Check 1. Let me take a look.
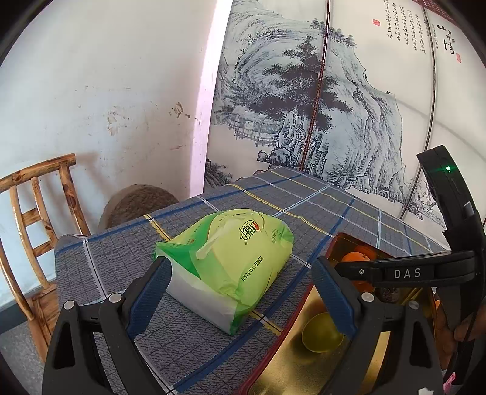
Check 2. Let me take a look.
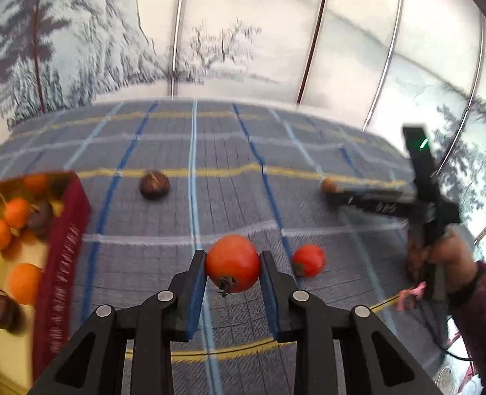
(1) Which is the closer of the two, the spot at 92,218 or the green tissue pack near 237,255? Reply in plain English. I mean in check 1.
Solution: Looks like the green tissue pack near 237,255.
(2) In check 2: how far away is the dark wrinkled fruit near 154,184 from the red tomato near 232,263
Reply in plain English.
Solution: Close to 163 mm.
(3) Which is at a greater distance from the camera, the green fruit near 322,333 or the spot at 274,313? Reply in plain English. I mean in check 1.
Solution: The farther one is the spot at 274,313.
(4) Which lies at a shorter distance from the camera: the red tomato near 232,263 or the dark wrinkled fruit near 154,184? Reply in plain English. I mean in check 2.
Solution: I'd say the red tomato.
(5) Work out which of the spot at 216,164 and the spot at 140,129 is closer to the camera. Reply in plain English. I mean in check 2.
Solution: Should be the spot at 216,164.
